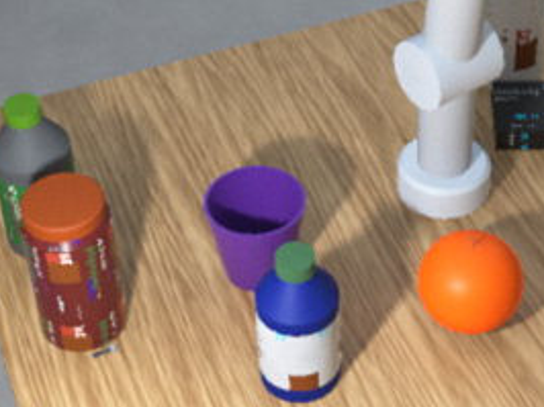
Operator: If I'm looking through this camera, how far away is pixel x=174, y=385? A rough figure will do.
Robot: 1.2 m
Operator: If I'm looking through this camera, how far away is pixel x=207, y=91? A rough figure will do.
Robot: 1.5 m
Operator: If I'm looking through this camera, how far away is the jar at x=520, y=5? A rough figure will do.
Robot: 1.4 m
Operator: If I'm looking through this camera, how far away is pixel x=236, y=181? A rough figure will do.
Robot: 1.3 m
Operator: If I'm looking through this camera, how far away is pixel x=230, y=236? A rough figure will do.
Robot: 1.2 m
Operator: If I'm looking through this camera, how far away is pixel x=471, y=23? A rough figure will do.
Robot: 1.2 m
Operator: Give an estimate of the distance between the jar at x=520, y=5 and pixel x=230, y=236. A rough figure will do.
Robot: 0.4 m
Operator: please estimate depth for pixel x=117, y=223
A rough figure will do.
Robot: 1.3 m
